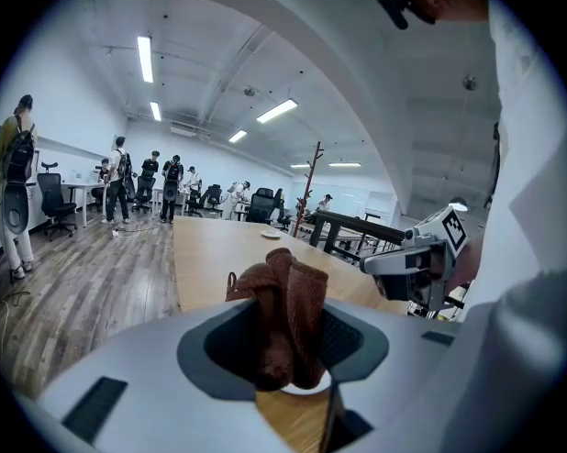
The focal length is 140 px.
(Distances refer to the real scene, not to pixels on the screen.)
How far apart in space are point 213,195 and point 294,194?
3.381 meters

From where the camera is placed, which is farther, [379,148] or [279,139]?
[279,139]

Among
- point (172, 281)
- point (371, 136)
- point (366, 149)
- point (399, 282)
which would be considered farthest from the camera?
point (366, 149)

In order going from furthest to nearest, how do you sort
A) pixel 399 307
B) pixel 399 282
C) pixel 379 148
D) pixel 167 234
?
pixel 167 234 > pixel 379 148 > pixel 399 307 > pixel 399 282

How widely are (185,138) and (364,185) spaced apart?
21.998 ft

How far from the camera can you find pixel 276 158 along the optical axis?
5.628 meters

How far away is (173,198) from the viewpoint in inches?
98.52

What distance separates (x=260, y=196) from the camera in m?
2.361

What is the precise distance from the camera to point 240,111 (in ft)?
10.958

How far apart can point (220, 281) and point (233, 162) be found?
5738 millimetres

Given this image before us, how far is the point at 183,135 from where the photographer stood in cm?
368.5

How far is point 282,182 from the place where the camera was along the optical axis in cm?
641.8

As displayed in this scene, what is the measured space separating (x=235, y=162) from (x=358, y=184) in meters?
4.892

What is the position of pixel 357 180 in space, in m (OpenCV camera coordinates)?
(2.864, -1.804, 4.883)

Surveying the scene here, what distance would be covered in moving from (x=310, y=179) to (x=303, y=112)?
2.897 m

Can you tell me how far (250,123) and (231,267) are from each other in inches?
200.84

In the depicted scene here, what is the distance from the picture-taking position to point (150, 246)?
5.223ft

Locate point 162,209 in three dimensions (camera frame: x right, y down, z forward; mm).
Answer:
(-2852, -418, 2630)

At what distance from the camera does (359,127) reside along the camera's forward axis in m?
2.820

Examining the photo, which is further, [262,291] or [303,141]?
[303,141]

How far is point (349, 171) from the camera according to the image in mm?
5098

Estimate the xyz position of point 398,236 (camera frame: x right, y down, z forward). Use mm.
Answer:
(585, 46, 588)

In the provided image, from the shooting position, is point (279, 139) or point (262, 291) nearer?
point (262, 291)
